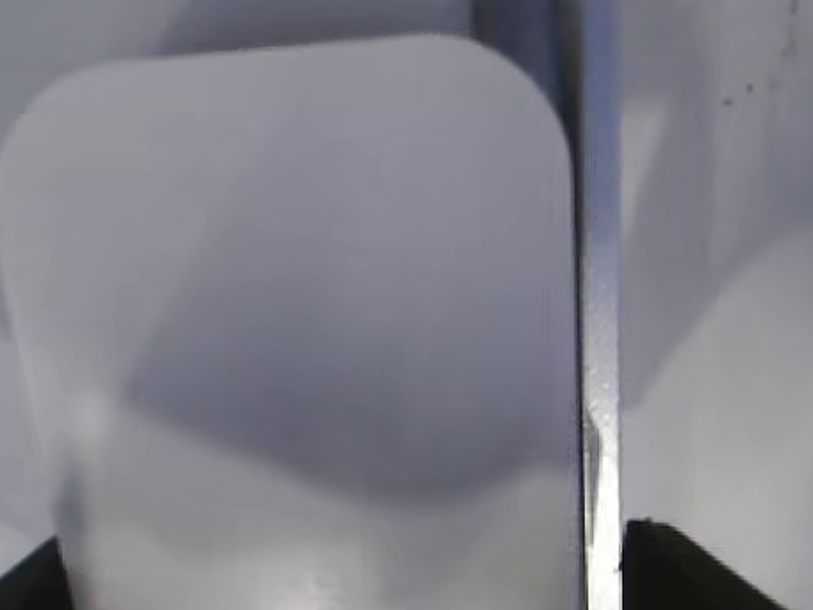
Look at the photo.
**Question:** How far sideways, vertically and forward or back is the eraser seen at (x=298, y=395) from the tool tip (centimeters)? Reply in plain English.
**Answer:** Move the gripper 0.7 centimeters to the left, 3.4 centimeters up and 1.2 centimeters back.

